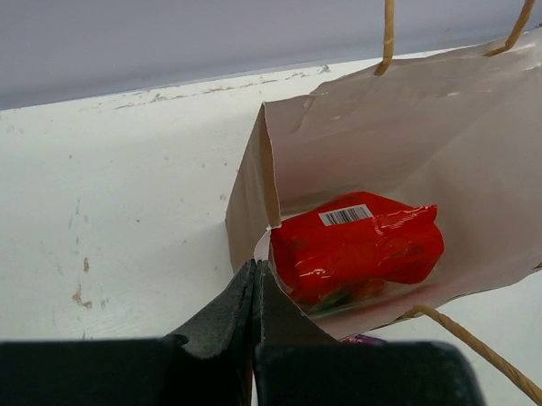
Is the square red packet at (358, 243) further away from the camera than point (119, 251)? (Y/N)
N
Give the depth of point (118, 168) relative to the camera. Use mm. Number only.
407
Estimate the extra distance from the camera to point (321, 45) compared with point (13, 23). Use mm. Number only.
164
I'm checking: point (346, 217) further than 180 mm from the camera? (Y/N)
Y
